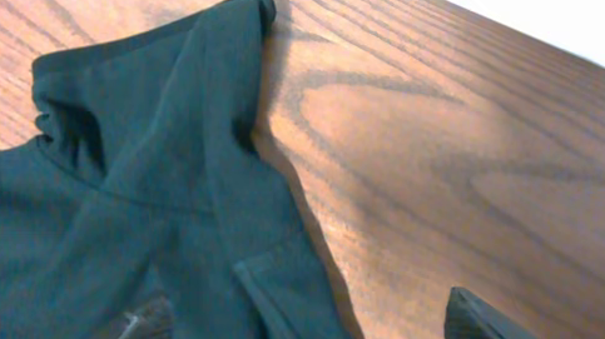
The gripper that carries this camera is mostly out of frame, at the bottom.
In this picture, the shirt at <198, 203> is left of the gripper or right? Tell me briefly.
Left, I think.
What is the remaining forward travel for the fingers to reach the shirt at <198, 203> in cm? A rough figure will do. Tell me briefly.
13 centimetres ahead.
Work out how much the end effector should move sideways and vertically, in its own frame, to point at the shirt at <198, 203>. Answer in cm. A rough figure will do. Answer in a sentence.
Move the gripper 6 centimetres to the left and 4 centimetres down.
